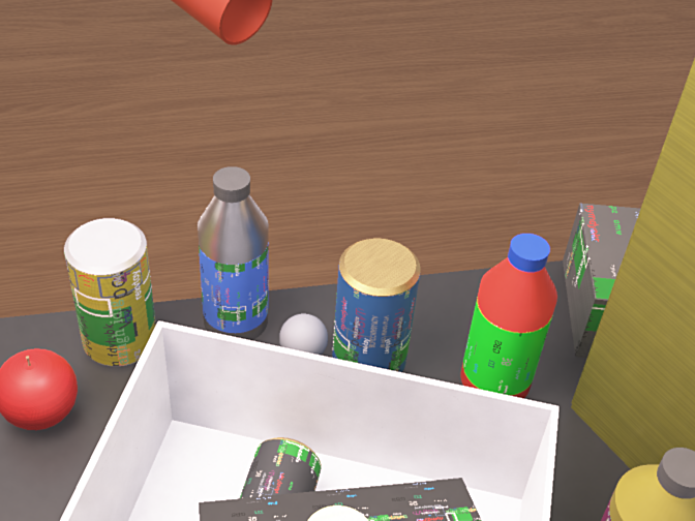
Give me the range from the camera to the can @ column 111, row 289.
78.1 centimetres
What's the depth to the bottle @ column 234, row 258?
80.5 centimetres
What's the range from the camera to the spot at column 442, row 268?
207.6 centimetres
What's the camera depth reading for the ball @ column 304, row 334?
84.0 centimetres
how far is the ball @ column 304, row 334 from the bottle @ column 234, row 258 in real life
9.3 centimetres
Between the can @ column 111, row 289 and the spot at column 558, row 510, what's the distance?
39.7 centimetres
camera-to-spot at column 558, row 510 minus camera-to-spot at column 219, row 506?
10.2 centimetres
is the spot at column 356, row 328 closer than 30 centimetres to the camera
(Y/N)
N
